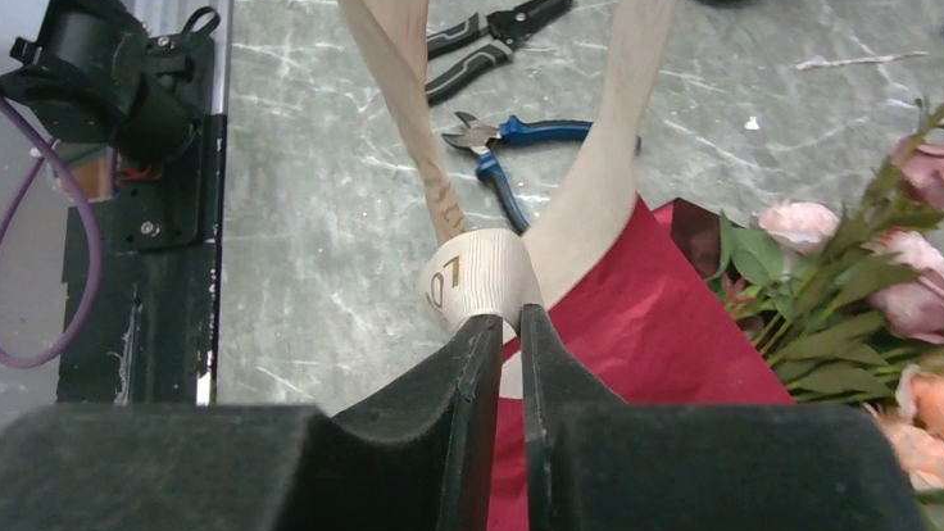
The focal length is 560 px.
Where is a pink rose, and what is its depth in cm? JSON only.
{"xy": [918, 304], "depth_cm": 30.4}
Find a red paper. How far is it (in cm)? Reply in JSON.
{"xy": [647, 327], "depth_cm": 30.6}
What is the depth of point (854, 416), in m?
0.033
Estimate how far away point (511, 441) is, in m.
0.324
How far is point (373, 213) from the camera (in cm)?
44.2
